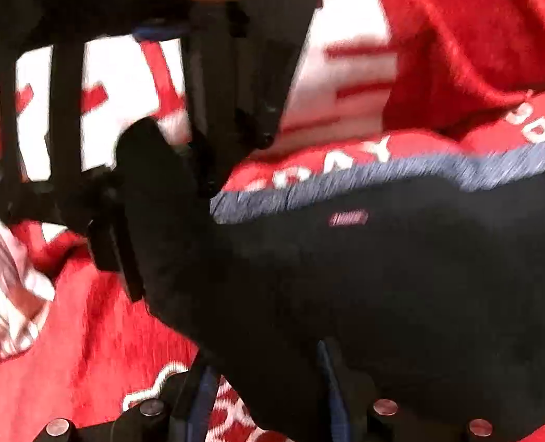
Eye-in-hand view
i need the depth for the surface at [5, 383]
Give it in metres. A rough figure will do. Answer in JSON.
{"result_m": 0.23}

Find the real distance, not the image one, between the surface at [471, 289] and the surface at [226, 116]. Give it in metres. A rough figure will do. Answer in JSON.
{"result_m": 0.15}

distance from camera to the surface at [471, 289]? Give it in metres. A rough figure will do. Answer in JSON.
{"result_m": 0.15}

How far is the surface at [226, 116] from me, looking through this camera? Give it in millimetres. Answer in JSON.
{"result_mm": 96}

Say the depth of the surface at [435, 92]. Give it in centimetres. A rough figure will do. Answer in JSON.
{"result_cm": 25}

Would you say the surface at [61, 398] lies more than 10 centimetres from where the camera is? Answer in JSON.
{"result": true}

